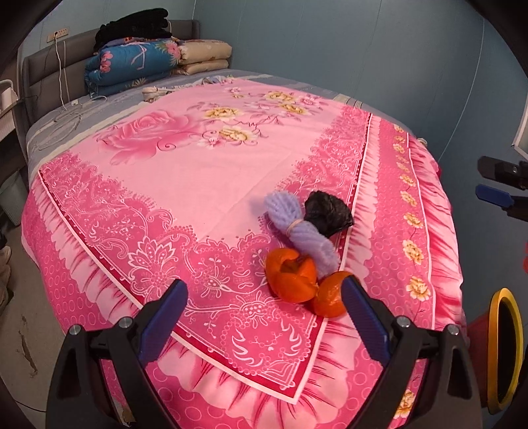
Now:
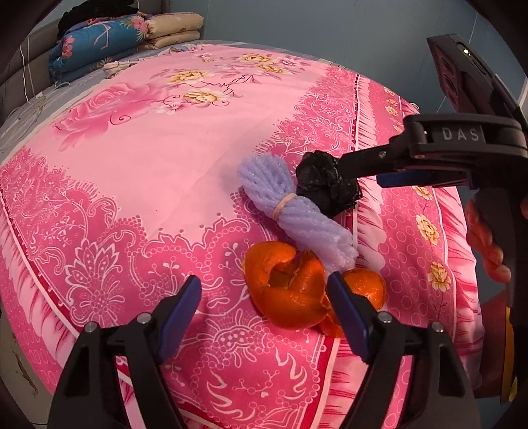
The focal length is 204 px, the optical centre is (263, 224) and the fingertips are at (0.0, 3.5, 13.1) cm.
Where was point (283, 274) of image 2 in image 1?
[290, 268]
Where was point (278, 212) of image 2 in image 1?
[289, 230]
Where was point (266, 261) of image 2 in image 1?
[279, 258]
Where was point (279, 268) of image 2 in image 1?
[287, 264]
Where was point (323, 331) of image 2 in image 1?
[315, 311]
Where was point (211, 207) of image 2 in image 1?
[244, 225]
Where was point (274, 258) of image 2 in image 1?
[284, 256]
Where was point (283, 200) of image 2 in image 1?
[293, 223]
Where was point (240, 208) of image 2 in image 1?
[264, 227]
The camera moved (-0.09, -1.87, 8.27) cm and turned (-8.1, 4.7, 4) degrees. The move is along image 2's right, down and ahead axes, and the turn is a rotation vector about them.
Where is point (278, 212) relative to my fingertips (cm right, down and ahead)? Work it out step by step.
In image 1: (289, 230)
Lens distortion: small
Corrected for the turn = (289, 230) rotated by (8.1, -4.7, -4) degrees = (272, 200)
Shift in y = 200 - 212 = -12 px
Pixels from centre = 200 - 224 = -24 px
Depth = (focal length × move down - pixels from centre × move ahead) / shift = (204 × (-1.87) - (-24) × 8.27) / (-12) = (-381.48 - (-198.48)) / (-12) = -183 / (-12) = 15.2 cm
Right of the camera = (x - centre x) × depth / focal length = (278 - 263) × 15.2 / 204 = 1.1 cm
Down from the camera = (y - centre y) × depth / focal length = (212 - 224) × 15.2 / 204 = -0.9 cm
Offset = (right, down, depth) - fingertips = (1.1, -0.9, 15.2) - (0.0, 3.5, 13.1) = (1.1, -4.4, 2.1) cm
Would the fingertips close on that exact spot? no
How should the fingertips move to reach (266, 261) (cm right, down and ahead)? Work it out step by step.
In image 1: (279, 258)
Lens distortion: small
Corrected for the turn = (279, 258) rotated by (8.1, -4.7, -4) degrees = (263, 228)
Shift in y = 228 - 261 = -33 px
Pixels from centre = 228 - 224 = 4 px
Depth = (focal length × move down - pixels from centre × move ahead) / shift = (204 × (-1.87) - 4 × 8.27) / (-33) = (-381.48 - 33.08) / (-33) = -414.56 / (-33) = 12.6 cm
Right of the camera = (x - centre x) × depth / focal length = (266 - 263) × 12.6 / 204 = 0.2 cm
Down from the camera = (y - centre y) × depth / focal length = (261 - 224) × 12.6 / 204 = 2.3 cm
Offset = (right, down, depth) - fingertips = (0.2, 2.3, 12.6) - (0.0, 3.5, 13.1) = (0.2, -1.2, -0.5) cm
Would the fingertips close on that exact spot? maybe
